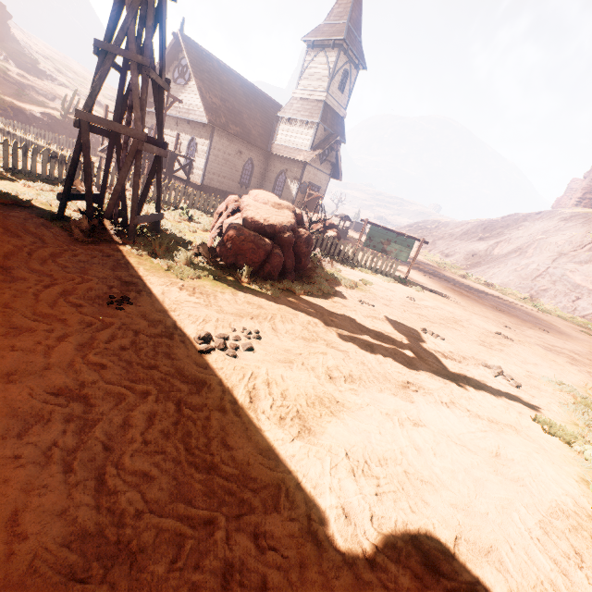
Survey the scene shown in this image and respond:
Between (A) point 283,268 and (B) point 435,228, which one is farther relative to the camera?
(B) point 435,228

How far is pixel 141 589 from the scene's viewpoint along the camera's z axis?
1619 mm

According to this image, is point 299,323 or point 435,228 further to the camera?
point 435,228

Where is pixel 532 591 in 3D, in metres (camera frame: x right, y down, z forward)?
(1.82, 2.28, 2.29)

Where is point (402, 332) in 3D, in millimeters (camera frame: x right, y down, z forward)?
(2665, 911, 7383)

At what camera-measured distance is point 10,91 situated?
1007 inches

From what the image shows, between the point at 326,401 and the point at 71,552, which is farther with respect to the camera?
the point at 326,401

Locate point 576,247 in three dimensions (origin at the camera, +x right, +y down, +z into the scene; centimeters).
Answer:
(3219, -557, 3394)

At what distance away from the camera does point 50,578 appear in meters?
1.53

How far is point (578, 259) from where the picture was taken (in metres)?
31.6

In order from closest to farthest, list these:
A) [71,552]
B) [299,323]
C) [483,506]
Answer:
[71,552], [483,506], [299,323]

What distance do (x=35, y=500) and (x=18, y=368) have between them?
4.66 feet

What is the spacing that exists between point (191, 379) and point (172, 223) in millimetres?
8638

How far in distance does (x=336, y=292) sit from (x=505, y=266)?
1458 inches

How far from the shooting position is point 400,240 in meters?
14.9

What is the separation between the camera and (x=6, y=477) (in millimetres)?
1888

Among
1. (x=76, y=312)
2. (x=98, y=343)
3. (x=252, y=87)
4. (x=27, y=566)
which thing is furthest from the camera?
(x=252, y=87)

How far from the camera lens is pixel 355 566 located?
2062mm

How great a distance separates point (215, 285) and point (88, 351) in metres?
3.20

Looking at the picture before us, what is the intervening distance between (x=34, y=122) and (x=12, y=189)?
824 inches

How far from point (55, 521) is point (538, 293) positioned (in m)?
39.8

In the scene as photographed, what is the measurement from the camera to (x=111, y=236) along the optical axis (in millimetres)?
6477

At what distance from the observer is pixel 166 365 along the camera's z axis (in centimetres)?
336
